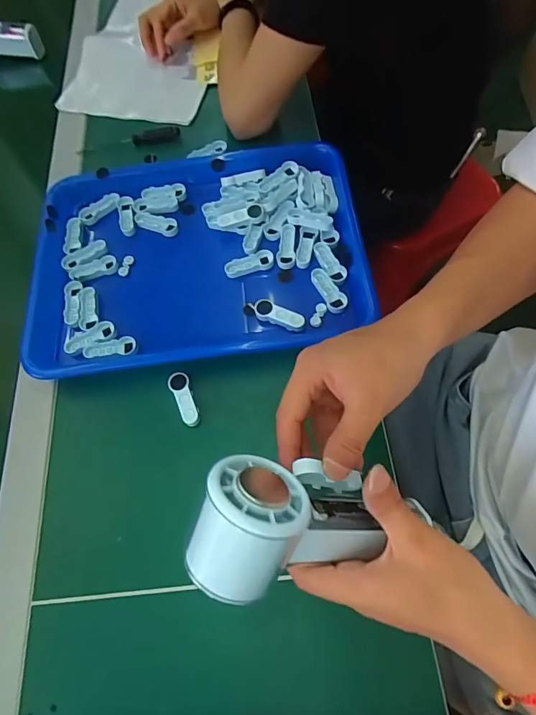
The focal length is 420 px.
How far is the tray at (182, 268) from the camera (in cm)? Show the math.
Edges: (28, 301), (367, 257)
True size ~ 35.4 cm
Size in the image = sqrt((367 - 28)**2 + (301 - 257)**2) = 342 px
Distance from the camera = focal length * true size / size in the image = 420 * 35.4 / 342 = 43.5 cm
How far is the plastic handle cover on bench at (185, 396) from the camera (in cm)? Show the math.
Edges: (175, 372), (191, 427)
True size ~ 5.2 cm
Size in the image = sqrt((191 - 175)**2 + (427 - 372)**2) = 57 px
Distance from the camera = focal length * true size / size in the image = 420 * 5.2 / 57 = 38.3 cm
